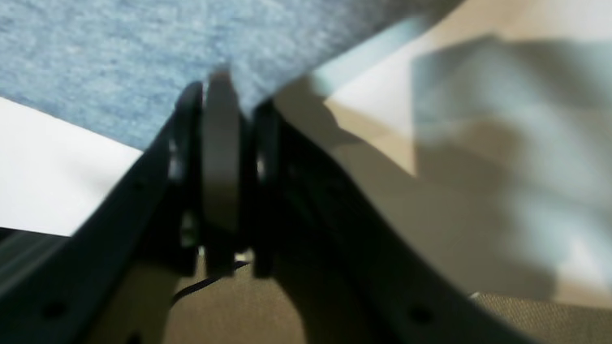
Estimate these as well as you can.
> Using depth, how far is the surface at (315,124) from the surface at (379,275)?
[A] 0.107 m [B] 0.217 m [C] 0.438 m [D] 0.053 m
D
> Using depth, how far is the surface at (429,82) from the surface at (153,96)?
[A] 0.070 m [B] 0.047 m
A
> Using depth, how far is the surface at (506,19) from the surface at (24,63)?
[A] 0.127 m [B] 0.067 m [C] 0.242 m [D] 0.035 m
A
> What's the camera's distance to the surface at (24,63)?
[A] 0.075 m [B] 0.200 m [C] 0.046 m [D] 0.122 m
D
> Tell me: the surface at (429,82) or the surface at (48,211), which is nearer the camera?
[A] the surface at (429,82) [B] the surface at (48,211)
A
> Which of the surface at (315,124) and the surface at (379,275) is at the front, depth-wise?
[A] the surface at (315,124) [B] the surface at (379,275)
B
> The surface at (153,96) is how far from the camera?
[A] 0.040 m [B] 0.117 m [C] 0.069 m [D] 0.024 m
B
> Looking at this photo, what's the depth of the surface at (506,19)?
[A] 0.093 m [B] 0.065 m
A
